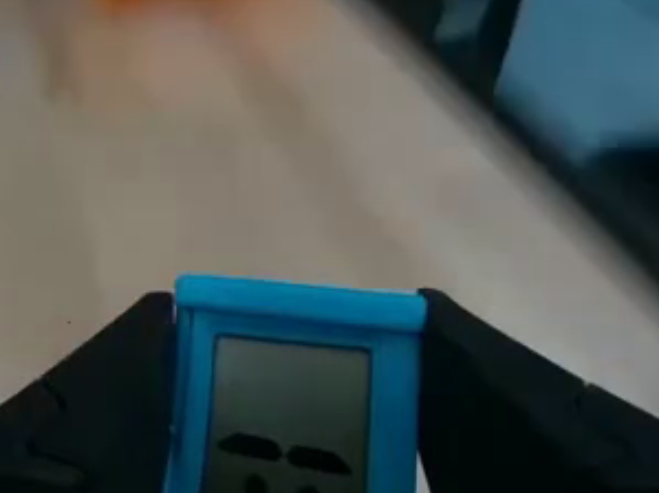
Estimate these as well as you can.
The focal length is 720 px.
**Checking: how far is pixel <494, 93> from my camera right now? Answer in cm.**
36.1

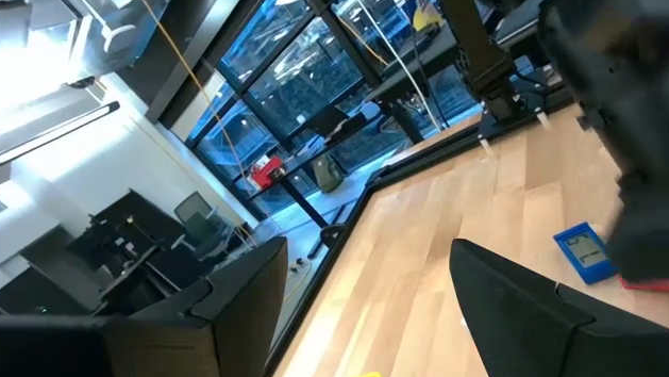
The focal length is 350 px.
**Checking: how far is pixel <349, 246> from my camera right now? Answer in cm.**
74.2

